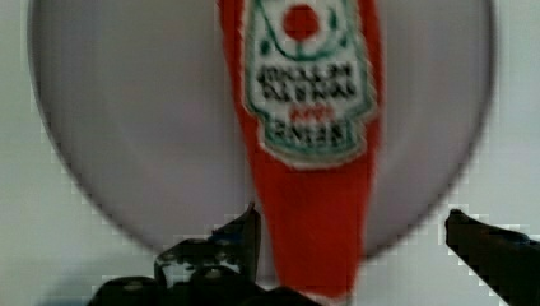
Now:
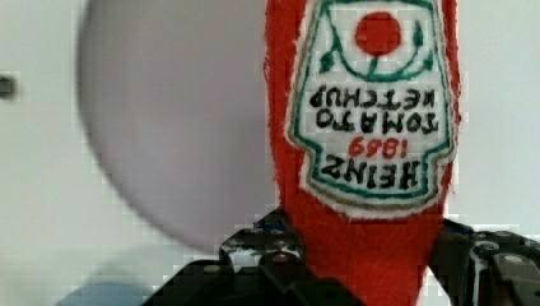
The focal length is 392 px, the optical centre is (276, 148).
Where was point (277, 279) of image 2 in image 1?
on the gripper
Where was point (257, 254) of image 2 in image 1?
on the gripper
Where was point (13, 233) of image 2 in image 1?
out of view
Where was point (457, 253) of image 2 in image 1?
on the gripper
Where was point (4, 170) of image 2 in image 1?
out of view
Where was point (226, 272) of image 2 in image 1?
on the gripper
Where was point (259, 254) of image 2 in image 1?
on the gripper
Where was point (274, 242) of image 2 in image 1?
on the gripper
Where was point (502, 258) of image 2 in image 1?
on the gripper
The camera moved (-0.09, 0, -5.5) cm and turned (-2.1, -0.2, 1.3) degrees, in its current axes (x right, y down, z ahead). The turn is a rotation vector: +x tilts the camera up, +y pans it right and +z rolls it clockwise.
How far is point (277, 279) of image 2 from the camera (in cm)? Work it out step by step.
Same point in image 1: it moves with the camera, so can't triangulate
Estimated depth ≈ 9.9 cm
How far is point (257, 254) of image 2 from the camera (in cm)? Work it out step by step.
Same point in image 1: it moves with the camera, so can't triangulate
Estimated depth ≈ 11.2 cm
